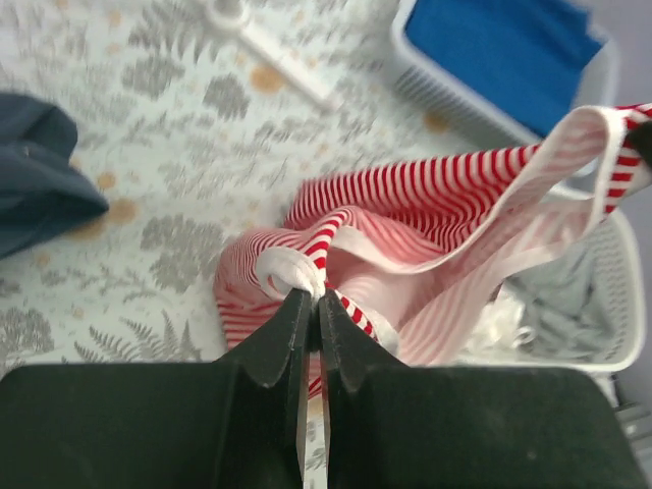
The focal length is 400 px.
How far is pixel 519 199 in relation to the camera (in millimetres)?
221

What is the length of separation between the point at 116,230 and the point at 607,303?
631 mm

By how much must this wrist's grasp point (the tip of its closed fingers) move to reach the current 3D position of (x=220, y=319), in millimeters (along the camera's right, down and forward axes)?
(-109, 63, 303)

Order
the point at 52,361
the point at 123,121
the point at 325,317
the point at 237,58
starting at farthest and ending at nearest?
the point at 237,58
the point at 123,121
the point at 52,361
the point at 325,317

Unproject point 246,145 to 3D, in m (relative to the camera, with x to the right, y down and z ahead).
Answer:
(-0.091, -0.130, 0.504)

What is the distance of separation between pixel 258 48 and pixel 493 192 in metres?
0.406

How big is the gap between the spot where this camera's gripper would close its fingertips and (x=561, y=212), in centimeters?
16.2

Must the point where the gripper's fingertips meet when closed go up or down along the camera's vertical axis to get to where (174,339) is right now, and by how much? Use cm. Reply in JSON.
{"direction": "down", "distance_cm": 8.2}

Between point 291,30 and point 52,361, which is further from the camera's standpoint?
point 291,30

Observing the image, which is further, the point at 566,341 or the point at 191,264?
the point at 566,341

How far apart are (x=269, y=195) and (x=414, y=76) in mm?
252

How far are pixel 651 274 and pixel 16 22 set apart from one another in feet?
3.027

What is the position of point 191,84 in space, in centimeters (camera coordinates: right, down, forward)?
(-15.9, -20.5, 49.7)

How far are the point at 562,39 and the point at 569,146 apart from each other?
1.718 ft

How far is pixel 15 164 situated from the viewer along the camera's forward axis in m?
0.268

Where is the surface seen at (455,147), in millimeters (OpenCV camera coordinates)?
(213, -156, 614)

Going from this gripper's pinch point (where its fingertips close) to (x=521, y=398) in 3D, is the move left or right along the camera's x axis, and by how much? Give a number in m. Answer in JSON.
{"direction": "right", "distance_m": 0.018}

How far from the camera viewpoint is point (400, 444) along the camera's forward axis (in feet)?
0.116

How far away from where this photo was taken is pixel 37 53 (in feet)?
1.461

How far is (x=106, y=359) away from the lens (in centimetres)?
41.0

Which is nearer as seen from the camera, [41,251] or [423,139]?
[41,251]

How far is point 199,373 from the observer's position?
0.037m

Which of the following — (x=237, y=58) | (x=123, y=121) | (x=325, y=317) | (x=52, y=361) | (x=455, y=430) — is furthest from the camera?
(x=237, y=58)

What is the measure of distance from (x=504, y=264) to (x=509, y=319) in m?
0.372

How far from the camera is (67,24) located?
0.462 meters

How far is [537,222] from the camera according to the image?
0.223 meters

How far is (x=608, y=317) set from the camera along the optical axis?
53.2 centimetres
